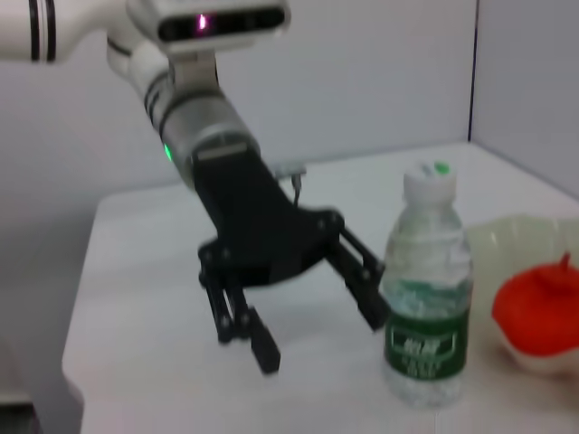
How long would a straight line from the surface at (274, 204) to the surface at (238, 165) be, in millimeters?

41mm.

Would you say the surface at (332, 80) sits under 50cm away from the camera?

No.

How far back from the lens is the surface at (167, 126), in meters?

0.379m.

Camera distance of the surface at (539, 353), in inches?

15.7in.

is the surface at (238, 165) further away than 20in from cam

No.

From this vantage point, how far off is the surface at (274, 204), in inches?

12.8in.

